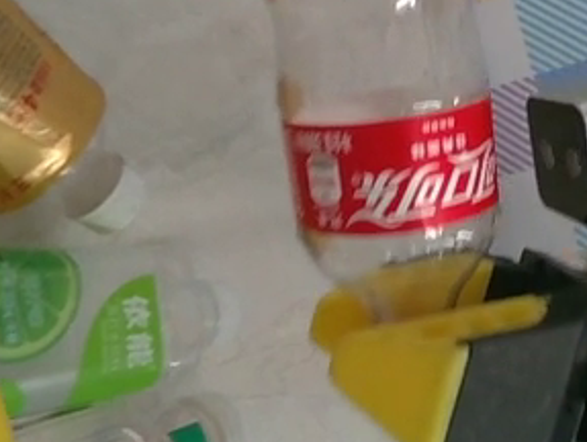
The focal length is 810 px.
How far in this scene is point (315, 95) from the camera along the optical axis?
0.216 meters

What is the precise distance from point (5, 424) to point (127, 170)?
0.248m

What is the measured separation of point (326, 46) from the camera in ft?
0.691

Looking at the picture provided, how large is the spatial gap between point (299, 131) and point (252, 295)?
25.3 centimetres

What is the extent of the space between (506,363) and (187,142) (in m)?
0.269

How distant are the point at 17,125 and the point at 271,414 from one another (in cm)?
23.6

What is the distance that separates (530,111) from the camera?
27.0 centimetres

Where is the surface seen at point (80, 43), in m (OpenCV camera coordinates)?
(-0.102, -0.086, 0.398)

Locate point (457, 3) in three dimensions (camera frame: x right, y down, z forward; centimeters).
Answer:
(4.4, -5.9, 21.0)

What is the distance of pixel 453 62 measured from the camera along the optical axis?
0.210m

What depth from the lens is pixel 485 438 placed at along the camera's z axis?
22.3 centimetres

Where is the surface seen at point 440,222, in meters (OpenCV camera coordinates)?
(0.040, 0.000, 0.216)

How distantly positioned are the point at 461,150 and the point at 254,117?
0.301 metres

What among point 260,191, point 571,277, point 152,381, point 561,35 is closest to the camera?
point 571,277

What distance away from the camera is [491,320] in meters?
0.227

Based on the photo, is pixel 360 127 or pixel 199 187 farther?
pixel 199 187

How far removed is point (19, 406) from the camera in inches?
11.03

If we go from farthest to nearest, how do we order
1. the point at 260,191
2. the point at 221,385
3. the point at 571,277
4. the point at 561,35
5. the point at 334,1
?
the point at 561,35, the point at 260,191, the point at 221,385, the point at 571,277, the point at 334,1

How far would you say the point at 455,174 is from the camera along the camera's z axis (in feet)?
0.697

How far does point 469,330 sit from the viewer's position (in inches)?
8.78

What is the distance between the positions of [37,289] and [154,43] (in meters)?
0.193

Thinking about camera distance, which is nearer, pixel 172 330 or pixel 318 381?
pixel 172 330
